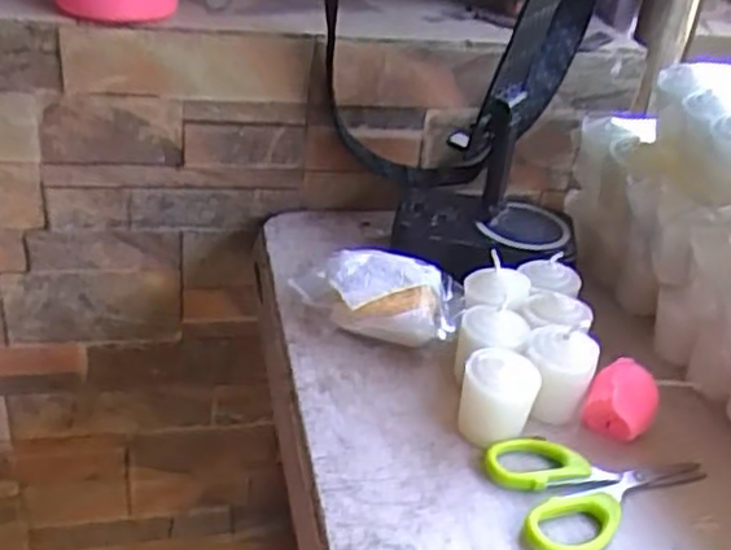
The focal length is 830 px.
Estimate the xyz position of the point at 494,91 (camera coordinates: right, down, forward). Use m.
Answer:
(0.077, -0.109, 0.498)

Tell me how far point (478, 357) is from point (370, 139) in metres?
0.26

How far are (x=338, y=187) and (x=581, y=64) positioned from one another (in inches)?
8.04

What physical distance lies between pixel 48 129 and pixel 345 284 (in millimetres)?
262

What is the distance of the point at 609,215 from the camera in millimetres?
564

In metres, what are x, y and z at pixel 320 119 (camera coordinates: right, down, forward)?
(-0.033, -0.114, 0.615)

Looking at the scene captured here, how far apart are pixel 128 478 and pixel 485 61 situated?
485 millimetres

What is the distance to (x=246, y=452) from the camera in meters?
0.78

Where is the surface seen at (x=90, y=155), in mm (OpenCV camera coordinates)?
(-199, -87, 610)

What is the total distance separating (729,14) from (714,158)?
5.129 ft

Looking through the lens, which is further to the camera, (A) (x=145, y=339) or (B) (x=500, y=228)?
(A) (x=145, y=339)

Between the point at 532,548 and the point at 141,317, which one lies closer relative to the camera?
the point at 532,548

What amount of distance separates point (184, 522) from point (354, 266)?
1.407 feet

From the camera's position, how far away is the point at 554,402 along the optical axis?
0.43 m

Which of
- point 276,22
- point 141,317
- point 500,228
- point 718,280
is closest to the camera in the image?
point 718,280

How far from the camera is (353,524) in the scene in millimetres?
379

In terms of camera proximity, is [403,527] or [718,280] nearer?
[403,527]

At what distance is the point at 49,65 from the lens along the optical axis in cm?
58.2

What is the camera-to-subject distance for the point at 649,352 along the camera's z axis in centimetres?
52.6

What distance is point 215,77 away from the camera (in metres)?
0.60

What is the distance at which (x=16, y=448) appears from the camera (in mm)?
728

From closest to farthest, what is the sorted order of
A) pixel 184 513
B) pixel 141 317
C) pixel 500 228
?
pixel 500 228, pixel 141 317, pixel 184 513

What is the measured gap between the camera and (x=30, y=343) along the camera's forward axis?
0.68 metres
